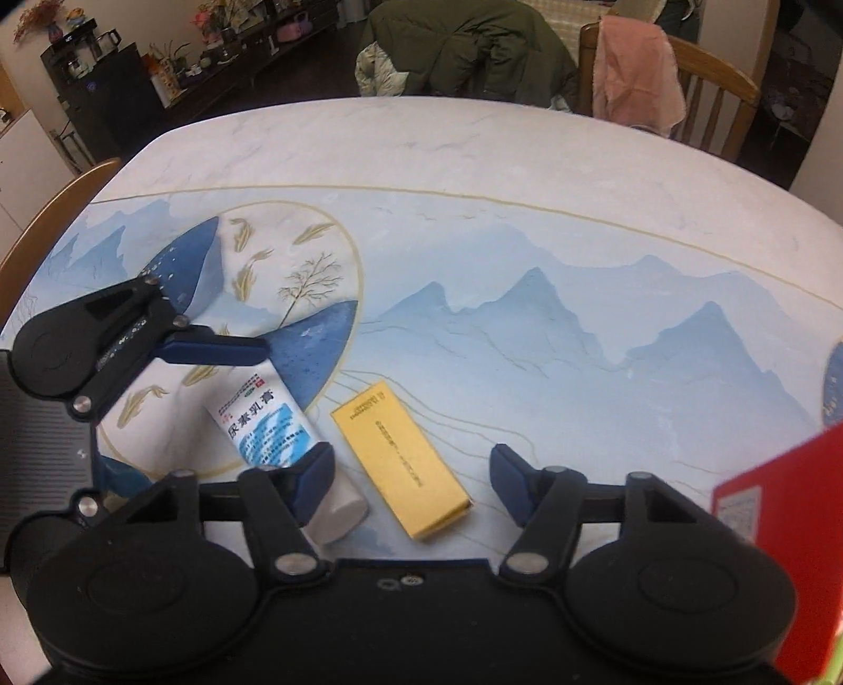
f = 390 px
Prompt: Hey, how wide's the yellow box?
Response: About 0.030 m.

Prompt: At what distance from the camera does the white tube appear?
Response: About 0.188 m.

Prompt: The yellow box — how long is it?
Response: About 0.071 m.

